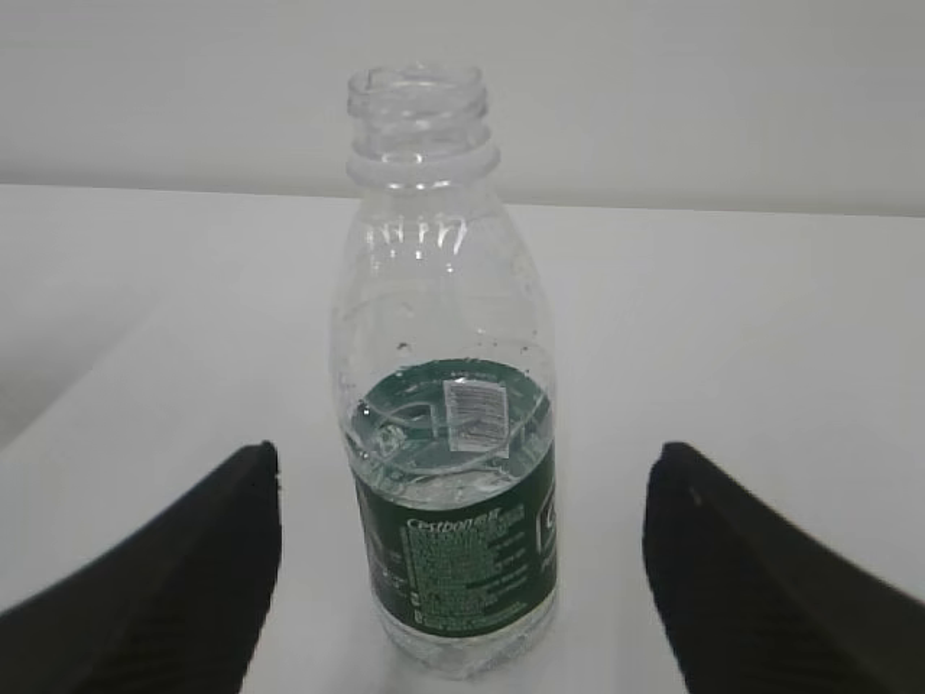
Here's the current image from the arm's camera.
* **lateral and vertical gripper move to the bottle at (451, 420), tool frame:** left 0.1 centimeters and down 2.3 centimeters
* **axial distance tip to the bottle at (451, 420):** 5.2 centimeters
